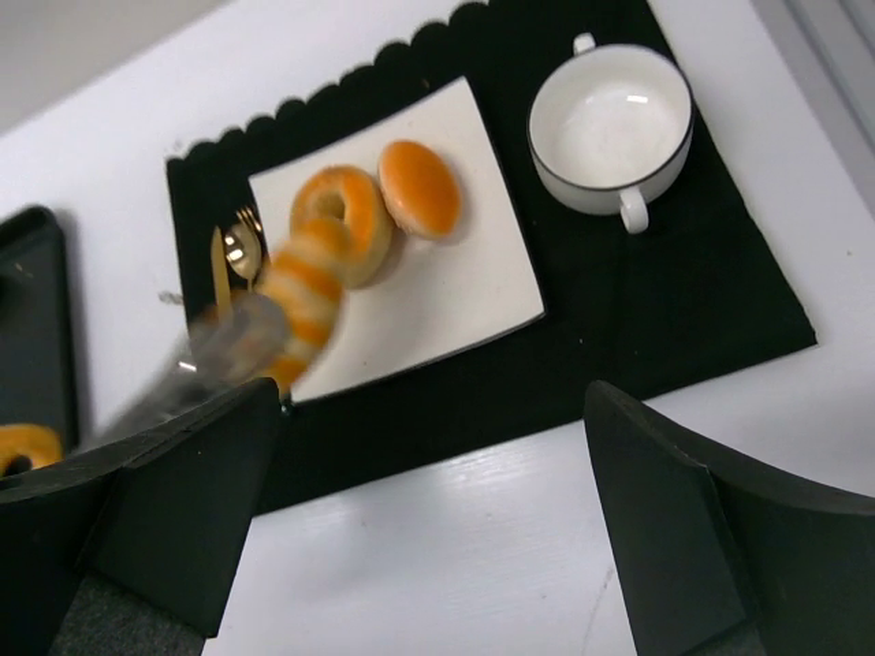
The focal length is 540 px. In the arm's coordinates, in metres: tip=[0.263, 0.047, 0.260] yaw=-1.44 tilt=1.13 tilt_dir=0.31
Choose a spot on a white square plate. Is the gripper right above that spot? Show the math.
White square plate: at (442, 299)
Going straight down, the gripper lands at: (564, 427)
Offset right in the image ≈ -0.086 m
Offset up in the image ≈ 0.095 m
Image right, in the arm's axes = (cos(yaw), sin(yaw)) = (cos(-1.44), sin(-1.44)) = (0.130, -0.991)
Image up, in the arm's axes = (-sin(yaw), cos(yaw)) = (0.991, 0.130)
Move = offset right × image right + offset up × image up = -0.086 × (0.130, -0.991) + 0.095 × (0.991, 0.130) = (0.083, 0.098) m
New position = tip + move = (0.263, 0.047) + (0.083, 0.098) = (0.346, 0.145) m
Distance to move = √(0.083² + 0.098²) = 0.128 m
Lined up (within 0.02 m)? 0.128 ≥ 0.02, so no
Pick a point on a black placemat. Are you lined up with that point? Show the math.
Black placemat: at (676, 306)
Going straight down, the gripper lands at: (564, 427)
Offset right in the image ≈ 0.078 m
Offset up in the image ≈ 0.079 m
Image right, in the arm's axes = (cos(yaw), sin(yaw)) = (cos(-1.44), sin(-1.44)) = (0.130, -0.991)
Image up, in the arm's axes = (-sin(yaw), cos(yaw)) = (0.991, 0.130)
Move = offset right × image right + offset up × image up = 0.078 × (0.130, -0.991) + 0.079 × (0.991, 0.130) = (0.088, -0.067) m
New position = tip + move = (0.263, 0.047) + (0.088, -0.067) = (0.351, -0.020) m
Distance to move = √(0.088² + (-0.067)²) = 0.111 m
Lined up (within 0.02 m)? 0.111 ≥ 0.02, so no
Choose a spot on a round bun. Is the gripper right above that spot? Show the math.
Round bun: at (417, 183)
Going straight down, the gripper lands at: (564, 427)
Offset right in the image ≈ -0.089 m
Offset up in the image ≈ 0.172 m
Image right, in the arm's axes = (cos(yaw), sin(yaw)) = (cos(-1.44), sin(-1.44)) = (0.130, -0.991)
Image up, in the arm's axes = (-sin(yaw), cos(yaw)) = (0.991, 0.130)
Move = offset right × image right + offset up × image up = -0.089 × (0.130, -0.991) + 0.172 × (0.991, 0.130) = (0.159, 0.111) m
New position = tip + move = (0.263, 0.047) + (0.159, 0.111) = (0.422, 0.158) m
Distance to move = √(0.159² + 0.111²) = 0.194 m
Lined up (within 0.02 m)? 0.194 ≥ 0.02, so no
